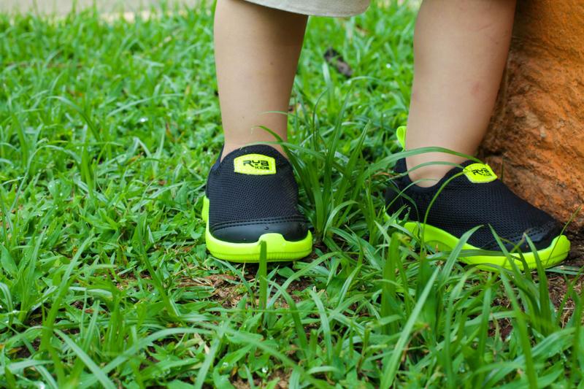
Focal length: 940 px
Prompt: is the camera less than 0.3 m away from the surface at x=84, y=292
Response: No

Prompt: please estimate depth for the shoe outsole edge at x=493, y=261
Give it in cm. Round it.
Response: Roughly 64 cm.

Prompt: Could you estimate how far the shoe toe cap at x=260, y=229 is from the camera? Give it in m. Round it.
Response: Maybe 0.65 m.

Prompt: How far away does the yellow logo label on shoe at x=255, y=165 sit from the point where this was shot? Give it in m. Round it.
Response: The camera is 0.69 m from the yellow logo label on shoe at x=255, y=165.

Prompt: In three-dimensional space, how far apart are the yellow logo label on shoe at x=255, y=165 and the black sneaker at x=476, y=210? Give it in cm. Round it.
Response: I get 16 cm.

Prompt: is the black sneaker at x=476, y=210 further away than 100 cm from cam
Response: No

